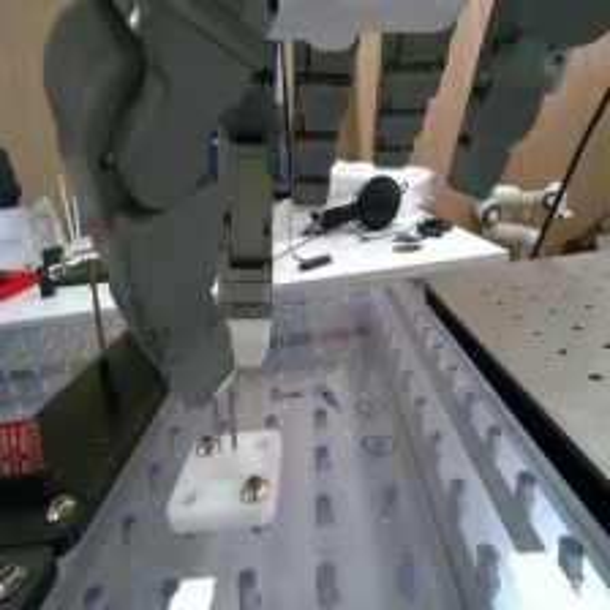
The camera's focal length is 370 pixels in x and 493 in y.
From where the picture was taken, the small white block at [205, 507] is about 13.3 cm away.
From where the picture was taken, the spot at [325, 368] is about 22.5 cm away.
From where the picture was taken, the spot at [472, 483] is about 13.7 cm away.
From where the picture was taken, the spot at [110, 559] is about 12.8 cm away.
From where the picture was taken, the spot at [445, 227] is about 82.5 cm away.
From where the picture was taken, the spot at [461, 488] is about 13.6 cm away.
